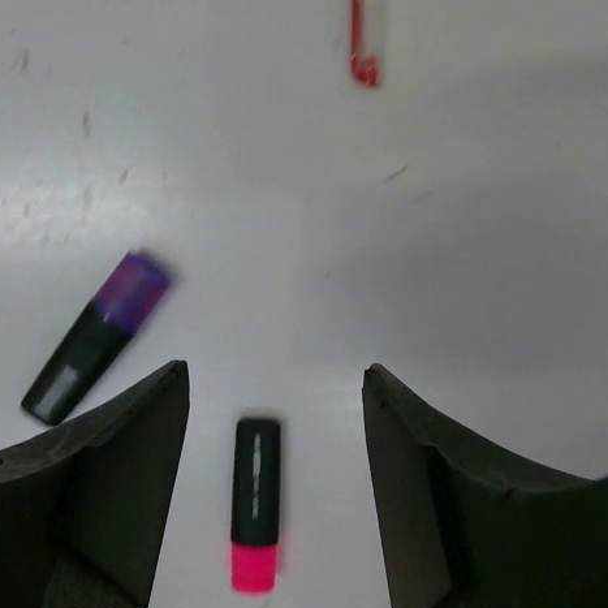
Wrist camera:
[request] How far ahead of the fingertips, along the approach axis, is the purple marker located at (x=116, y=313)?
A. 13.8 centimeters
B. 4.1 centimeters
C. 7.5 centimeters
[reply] C
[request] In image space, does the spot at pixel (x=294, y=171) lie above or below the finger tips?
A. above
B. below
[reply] A
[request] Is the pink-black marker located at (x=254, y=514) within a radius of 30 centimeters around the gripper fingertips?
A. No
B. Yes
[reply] B
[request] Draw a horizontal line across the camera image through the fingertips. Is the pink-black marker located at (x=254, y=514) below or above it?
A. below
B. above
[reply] A
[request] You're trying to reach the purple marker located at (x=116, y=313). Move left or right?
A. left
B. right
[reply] A
